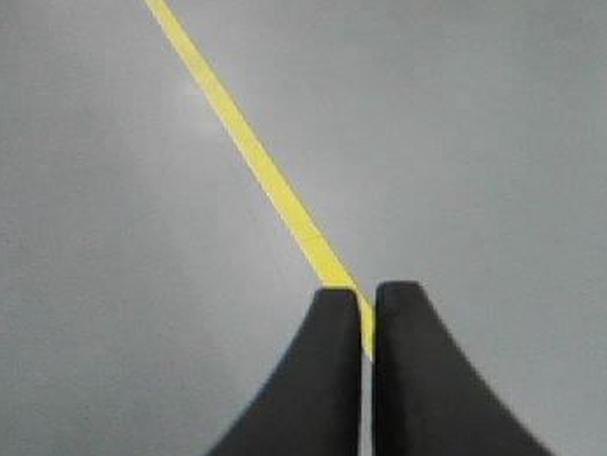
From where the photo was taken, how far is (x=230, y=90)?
2.191 m

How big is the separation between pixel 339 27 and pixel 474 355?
50.94 inches

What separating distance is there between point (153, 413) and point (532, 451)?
4.525 ft

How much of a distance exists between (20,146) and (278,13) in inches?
35.65

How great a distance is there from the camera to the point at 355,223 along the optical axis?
5.759 ft

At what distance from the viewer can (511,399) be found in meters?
1.397

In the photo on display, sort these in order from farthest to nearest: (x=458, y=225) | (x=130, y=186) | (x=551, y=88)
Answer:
1. (x=551, y=88)
2. (x=130, y=186)
3. (x=458, y=225)

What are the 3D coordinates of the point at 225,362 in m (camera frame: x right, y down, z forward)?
(-0.127, 0.219, 1.481)

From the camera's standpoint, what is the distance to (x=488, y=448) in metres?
0.079

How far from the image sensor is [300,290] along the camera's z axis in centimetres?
161.0

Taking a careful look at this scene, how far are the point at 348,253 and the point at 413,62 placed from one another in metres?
0.815

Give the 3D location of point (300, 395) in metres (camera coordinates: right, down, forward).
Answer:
(0.000, 0.017, 0.090)

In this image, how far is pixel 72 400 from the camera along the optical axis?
1434 mm

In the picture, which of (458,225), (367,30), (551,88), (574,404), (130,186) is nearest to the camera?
(574,404)

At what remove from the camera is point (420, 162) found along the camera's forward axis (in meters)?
1.922

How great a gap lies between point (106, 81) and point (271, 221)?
73.8 centimetres

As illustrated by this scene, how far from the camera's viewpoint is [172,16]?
254.2cm

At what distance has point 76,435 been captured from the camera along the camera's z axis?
1.381m

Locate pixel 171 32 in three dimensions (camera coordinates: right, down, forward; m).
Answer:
(-0.378, -0.557, 2.456)

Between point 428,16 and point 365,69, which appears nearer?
point 365,69

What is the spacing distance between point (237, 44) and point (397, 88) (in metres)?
0.495

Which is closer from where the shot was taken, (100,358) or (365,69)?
(100,358)

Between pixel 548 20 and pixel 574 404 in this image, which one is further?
pixel 548 20
